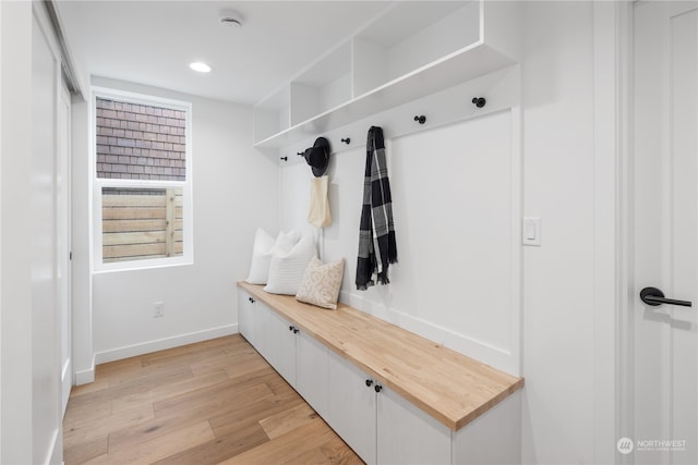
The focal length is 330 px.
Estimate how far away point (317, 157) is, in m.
2.707
